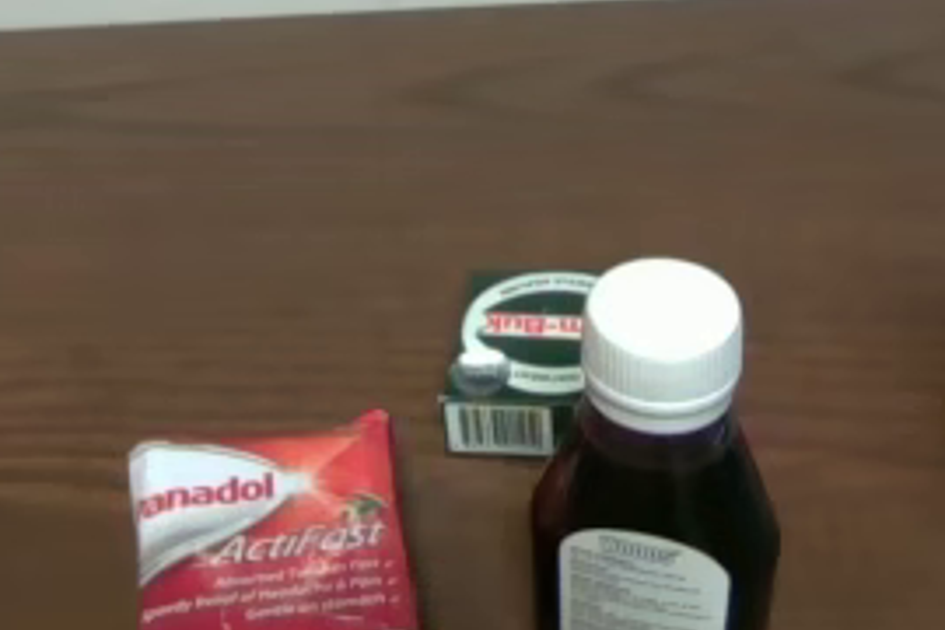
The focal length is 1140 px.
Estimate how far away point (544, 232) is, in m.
0.432
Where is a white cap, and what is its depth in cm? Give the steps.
Location: (659, 306)
Opposite edges: (661, 260), (661, 432)
Size in pixels = 432 - 260 = 172 px
Physical size ≈ 3.3 cm
Depth = focal length · physical size / size in pixels = 1140 · 3.3 / 172 = 21.9 cm
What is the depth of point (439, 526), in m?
0.314
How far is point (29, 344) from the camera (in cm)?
39.5
